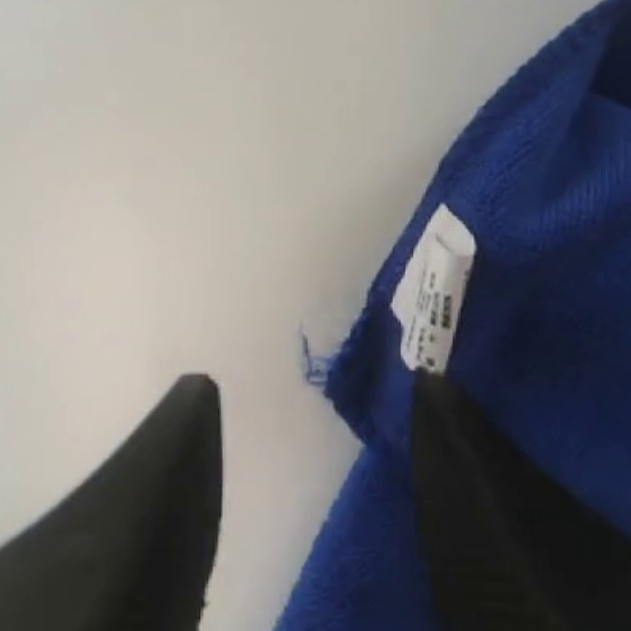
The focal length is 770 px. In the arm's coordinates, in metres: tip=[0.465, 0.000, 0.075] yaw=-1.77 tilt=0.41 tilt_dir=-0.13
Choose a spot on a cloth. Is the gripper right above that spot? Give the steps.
Cloth: at (628, 185)
Going straight down, the gripper lands at: (319, 371)
Error right in the image ≈ 0.062 m
Error up in the image ≈ 0.041 m
Image right, in the arm's axes = (cos(yaw), sin(yaw)) = (cos(-1.77), sin(-1.77)) = (-0.198, -0.980)
Image up, in the arm's axes = (-sin(yaw), cos(yaw)) = (0.980, -0.198)
Move = error right · image right + error up · image up = 0.062 · (-0.198, -0.980) + 0.041 · (0.980, -0.198) = (0.028, -0.069) m
New position = tip + move = (0.465, 0.000) + (0.028, -0.069) = (0.493, -0.069) m
Length of the move = √(0.028² + (-0.069)²) = 0.074 m
Lined up (within 0.02 m)? 0.074 ≥ 0.02, so no
